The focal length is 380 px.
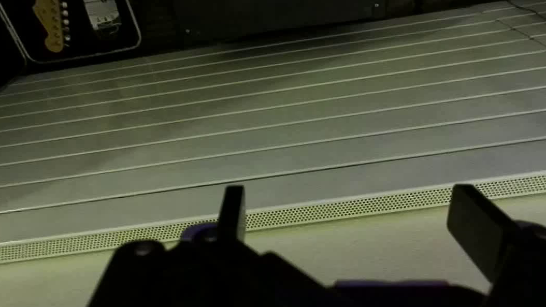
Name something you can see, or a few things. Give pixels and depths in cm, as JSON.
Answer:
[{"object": "perforated grille", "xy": [347, 209], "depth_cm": 51.1}]

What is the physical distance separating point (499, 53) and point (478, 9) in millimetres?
342

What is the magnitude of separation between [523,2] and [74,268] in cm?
127.8

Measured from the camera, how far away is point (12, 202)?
2.020 feet

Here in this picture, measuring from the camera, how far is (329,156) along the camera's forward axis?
1.960 feet

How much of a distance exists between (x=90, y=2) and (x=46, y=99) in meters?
0.323

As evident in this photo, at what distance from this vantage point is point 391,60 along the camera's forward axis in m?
0.874

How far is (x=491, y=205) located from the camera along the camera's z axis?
0.137 m

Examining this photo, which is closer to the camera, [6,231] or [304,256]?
[304,256]

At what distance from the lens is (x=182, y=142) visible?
696mm

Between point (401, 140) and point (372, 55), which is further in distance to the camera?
point (372, 55)

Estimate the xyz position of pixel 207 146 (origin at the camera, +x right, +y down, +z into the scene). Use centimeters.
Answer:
(-11.5, -1.2, 67.0)

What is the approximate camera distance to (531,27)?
91.5cm

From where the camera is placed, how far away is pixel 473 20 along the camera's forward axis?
101.3 centimetres

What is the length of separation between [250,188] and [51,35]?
94.7cm

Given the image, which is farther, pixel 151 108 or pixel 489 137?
pixel 151 108

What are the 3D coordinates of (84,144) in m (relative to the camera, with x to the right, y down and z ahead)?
(-0.366, -0.017, 0.745)

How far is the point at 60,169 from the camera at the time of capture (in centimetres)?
67.9
